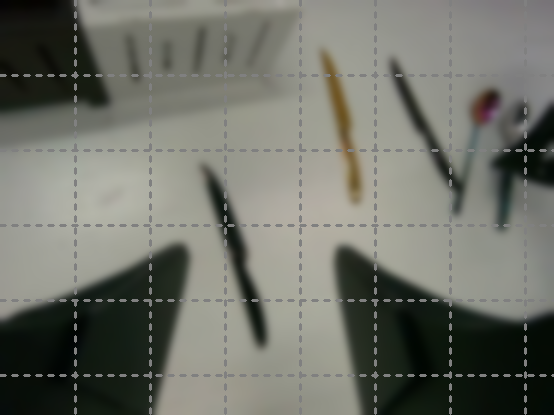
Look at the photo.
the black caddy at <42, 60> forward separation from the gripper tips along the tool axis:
184 millimetres
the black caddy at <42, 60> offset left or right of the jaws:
183 millimetres to the left
